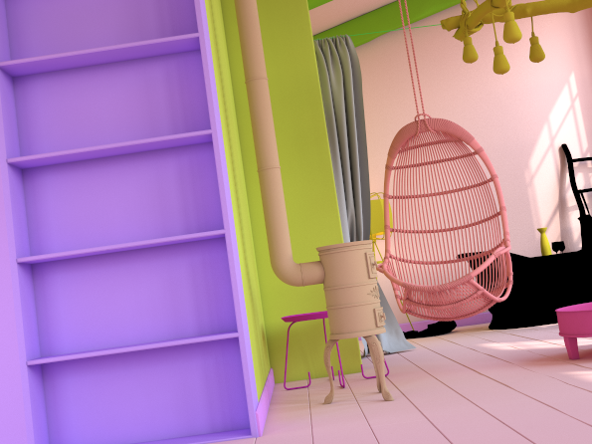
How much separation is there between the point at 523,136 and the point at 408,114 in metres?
1.25

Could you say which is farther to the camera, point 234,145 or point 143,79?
point 234,145

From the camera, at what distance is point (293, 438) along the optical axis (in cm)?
383

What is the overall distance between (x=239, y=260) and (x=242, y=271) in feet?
0.44

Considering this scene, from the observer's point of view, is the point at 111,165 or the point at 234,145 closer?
the point at 111,165

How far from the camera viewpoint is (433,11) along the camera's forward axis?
376 inches

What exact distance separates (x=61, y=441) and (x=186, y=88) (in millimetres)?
1803

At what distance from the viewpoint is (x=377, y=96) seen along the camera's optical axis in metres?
9.61

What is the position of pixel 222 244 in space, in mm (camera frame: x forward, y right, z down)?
(4273, -357, 107)

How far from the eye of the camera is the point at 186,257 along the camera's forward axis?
4269 millimetres

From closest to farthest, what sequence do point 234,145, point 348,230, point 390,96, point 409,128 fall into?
point 234,145 < point 409,128 < point 348,230 < point 390,96

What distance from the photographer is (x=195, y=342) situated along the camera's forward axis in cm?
424

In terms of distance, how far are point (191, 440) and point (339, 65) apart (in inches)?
174

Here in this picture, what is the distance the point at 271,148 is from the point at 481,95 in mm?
5329

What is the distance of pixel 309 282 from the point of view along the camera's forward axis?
479 centimetres

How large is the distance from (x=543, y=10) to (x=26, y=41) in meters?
3.35

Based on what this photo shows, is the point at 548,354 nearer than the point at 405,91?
Yes

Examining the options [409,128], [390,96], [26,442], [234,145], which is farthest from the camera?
[390,96]

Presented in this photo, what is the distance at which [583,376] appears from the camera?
4.55 metres

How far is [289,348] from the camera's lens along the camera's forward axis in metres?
6.18

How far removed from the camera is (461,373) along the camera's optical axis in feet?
17.5

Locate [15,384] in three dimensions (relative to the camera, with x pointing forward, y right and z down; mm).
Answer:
(3973, -1267, 733)

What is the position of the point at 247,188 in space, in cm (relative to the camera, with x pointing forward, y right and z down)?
(626, -35, -24)
